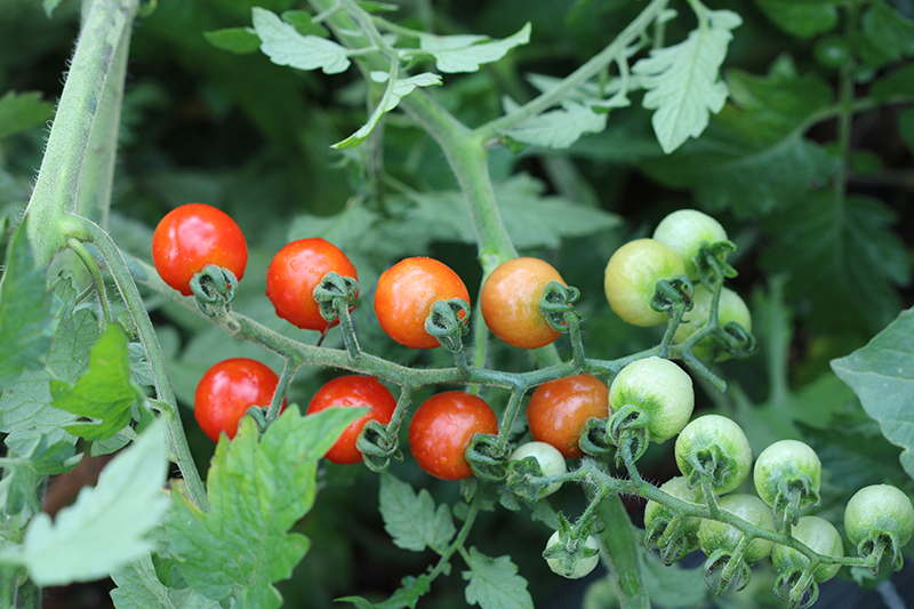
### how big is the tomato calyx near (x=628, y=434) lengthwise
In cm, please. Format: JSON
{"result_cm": 1.6}

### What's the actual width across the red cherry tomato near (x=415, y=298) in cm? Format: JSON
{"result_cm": 2.3}

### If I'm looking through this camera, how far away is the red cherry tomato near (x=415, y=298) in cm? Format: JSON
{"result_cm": 25.2}

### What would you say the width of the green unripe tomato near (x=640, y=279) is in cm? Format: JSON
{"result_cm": 2.3}

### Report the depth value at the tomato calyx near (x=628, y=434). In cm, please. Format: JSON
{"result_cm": 23.7}

